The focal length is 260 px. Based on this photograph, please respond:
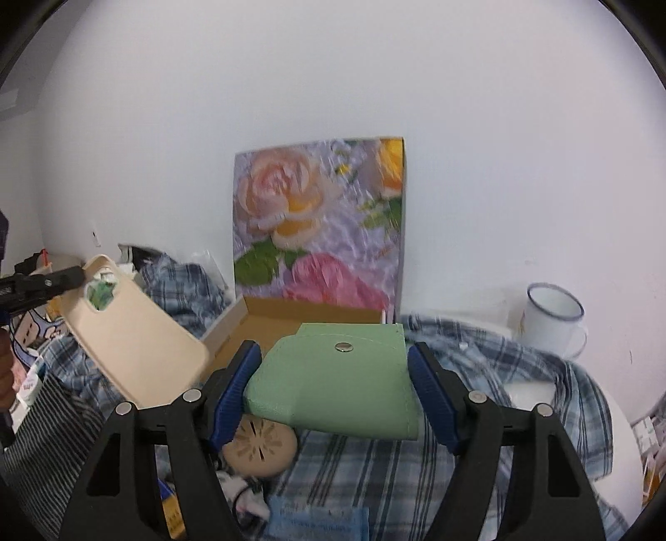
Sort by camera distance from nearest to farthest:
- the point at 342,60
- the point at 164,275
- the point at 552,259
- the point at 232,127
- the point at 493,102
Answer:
1. the point at 493,102
2. the point at 342,60
3. the point at 552,259
4. the point at 232,127
5. the point at 164,275

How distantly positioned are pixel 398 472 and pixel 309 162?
16.54 inches

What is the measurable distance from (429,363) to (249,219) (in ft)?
1.333

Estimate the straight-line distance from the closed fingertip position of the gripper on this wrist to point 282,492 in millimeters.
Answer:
179

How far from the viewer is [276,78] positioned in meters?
0.341

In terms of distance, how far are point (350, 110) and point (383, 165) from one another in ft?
0.367

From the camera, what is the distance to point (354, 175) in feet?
1.149

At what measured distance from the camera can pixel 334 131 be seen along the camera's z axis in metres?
0.360

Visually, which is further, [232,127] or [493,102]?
[232,127]

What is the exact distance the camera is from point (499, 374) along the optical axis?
0.267 metres

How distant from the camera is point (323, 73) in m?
0.320

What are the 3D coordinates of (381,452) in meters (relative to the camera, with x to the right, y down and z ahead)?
(0.051, 0.179, 0.216)

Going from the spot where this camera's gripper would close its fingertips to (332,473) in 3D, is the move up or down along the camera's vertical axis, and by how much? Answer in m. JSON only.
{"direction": "down", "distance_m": 0.154}

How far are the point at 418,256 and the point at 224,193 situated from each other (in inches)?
15.28

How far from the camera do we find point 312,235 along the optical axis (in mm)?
392

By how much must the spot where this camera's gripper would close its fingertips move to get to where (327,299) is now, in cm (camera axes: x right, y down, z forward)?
(-0.9, -0.4, 27.6)

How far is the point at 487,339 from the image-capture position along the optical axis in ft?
1.015

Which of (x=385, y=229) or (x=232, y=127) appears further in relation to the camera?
(x=232, y=127)

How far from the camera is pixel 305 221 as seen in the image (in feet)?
1.284

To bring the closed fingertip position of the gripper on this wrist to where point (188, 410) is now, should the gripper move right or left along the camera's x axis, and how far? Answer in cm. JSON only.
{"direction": "left", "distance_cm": 4.5}

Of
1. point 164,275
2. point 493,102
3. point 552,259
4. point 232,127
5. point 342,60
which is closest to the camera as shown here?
point 493,102

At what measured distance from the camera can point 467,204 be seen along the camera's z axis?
1.155 feet

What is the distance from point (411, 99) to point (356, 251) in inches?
10.09

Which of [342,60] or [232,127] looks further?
[232,127]

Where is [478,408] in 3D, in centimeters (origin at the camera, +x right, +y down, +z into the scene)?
(4.5, 4.0, 6.2)

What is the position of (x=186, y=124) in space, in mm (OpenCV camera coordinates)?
(-319, -337, 420)

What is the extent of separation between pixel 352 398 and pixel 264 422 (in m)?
0.200
